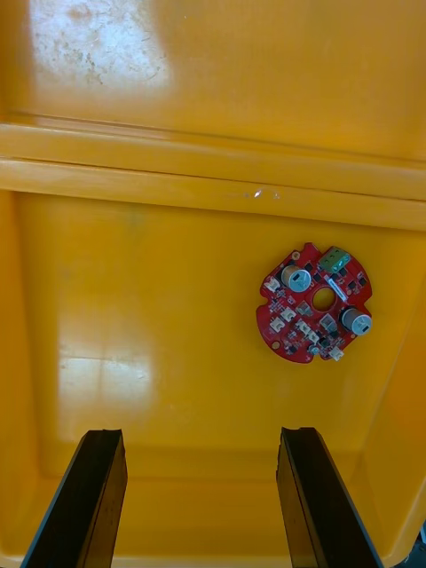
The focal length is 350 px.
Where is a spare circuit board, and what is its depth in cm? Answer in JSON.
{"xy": [311, 302], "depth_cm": 25.7}
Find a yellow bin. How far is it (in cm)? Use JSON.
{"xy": [134, 293], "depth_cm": 25.6}
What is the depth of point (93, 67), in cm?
20.4
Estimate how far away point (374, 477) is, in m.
0.31
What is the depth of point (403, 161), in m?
0.23
